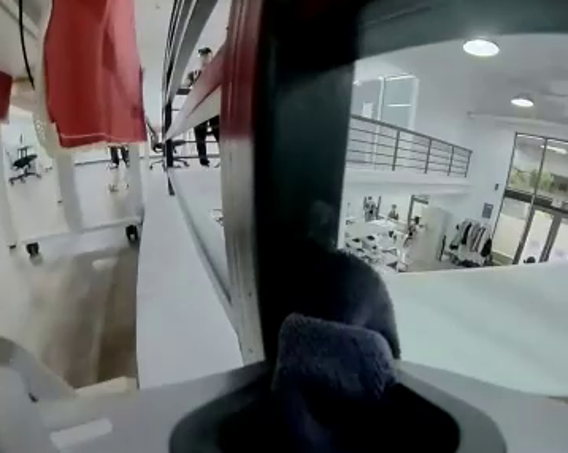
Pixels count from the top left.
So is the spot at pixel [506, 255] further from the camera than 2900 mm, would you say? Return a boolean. True
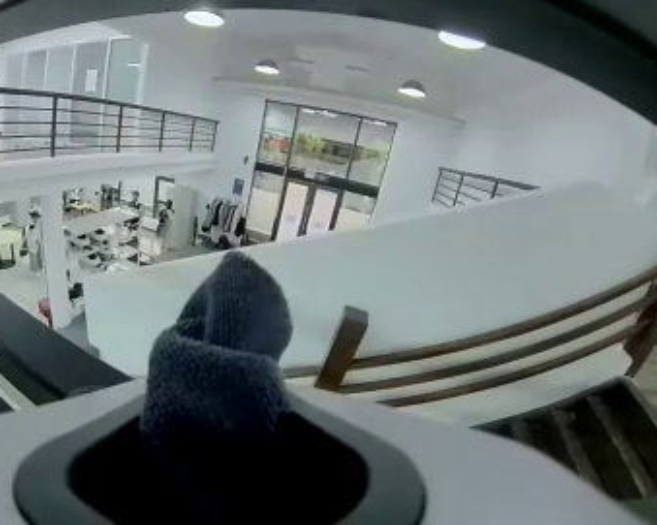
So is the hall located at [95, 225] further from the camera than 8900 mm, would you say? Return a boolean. False
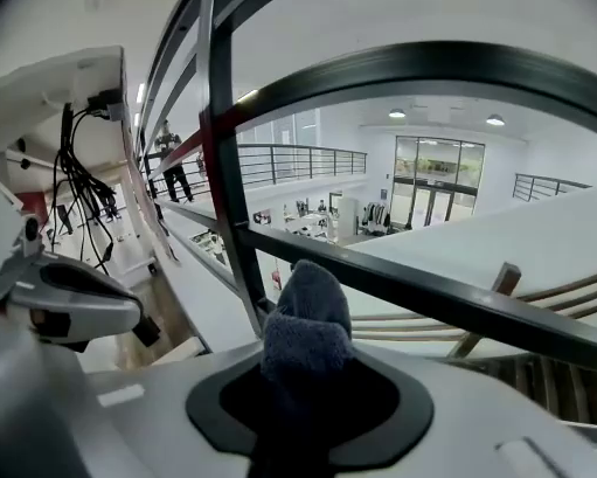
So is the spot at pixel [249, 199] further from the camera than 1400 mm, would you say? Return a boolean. True
